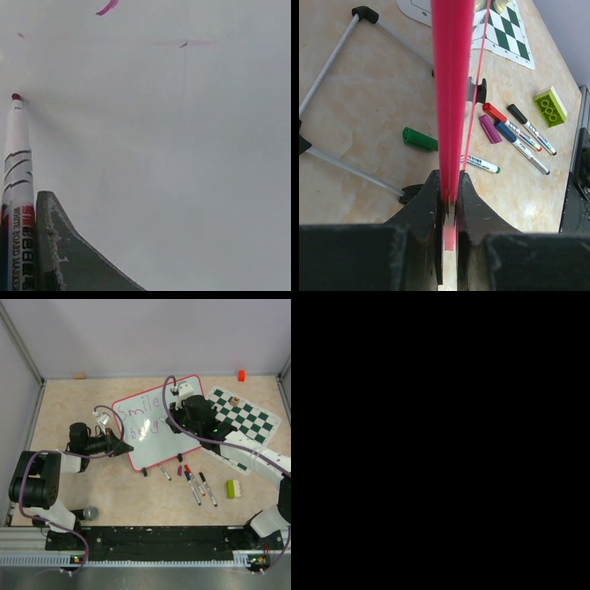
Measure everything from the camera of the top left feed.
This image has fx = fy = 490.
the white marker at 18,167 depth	14.9 centimeters
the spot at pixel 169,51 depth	17.8 centimeters
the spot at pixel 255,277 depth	24.5 centimeters
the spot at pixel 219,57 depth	17.9 centimeters
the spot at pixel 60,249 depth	9.5 centimeters
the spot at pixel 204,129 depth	19.7 centimeters
